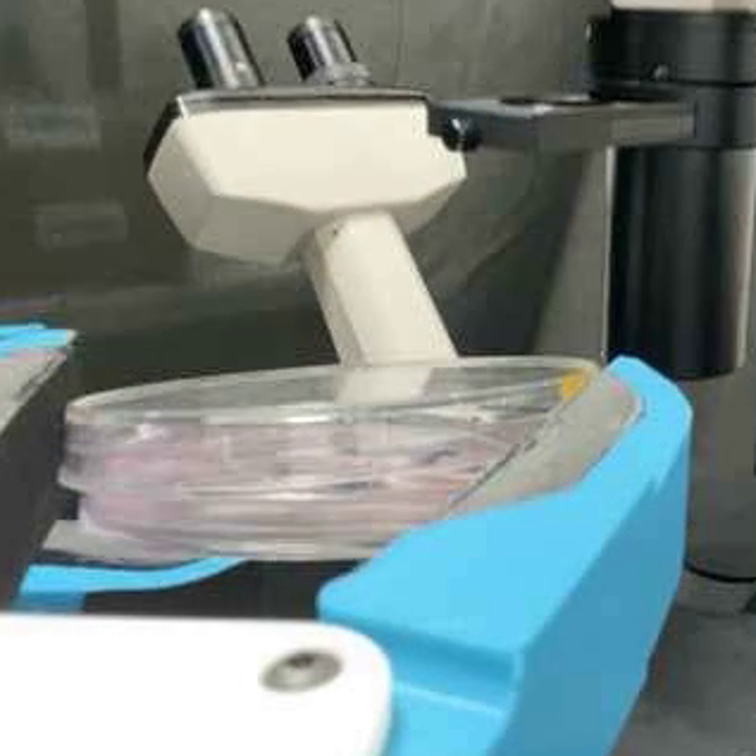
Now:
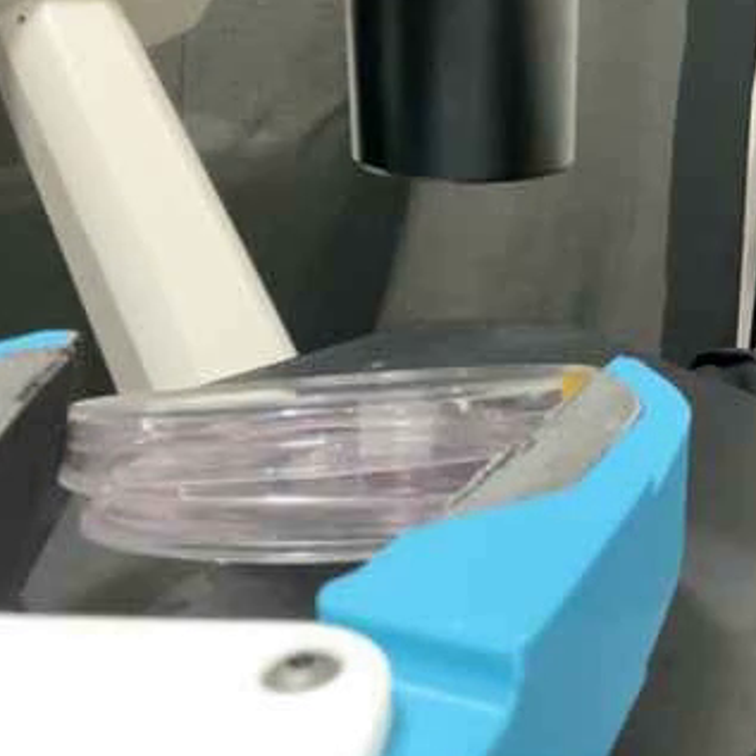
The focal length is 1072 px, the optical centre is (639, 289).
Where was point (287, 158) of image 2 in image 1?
[450, 297]
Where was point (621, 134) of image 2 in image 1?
hidden
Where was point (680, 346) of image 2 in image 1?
out of view
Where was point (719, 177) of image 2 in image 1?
out of view
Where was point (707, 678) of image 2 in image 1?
out of view
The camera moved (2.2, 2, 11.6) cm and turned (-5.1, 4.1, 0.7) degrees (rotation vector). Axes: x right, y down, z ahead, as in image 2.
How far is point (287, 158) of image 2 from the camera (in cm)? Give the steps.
In image 1: (450, 297)
Lens distortion: small
With the camera's turn undone = (450, 297) rotated by (5.1, -4.1, -0.7) degrees = (368, 204)
Disparity in x = 368 - 287 = 81 px
Pixels from centre = 368 - 639 = -271 px
Depth = (focal length * move right - pixels from centre * move ahead) / disparity = (1072 * 2.2 - (-271) * 11.6) / 81 = (2358.4 - (-3143.6)) / 81 = 5502 / 81 = 67.9 cm
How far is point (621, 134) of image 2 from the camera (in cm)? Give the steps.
In image 1: hidden, so can't triangulate
Estimated depth ≈ 91.5 cm
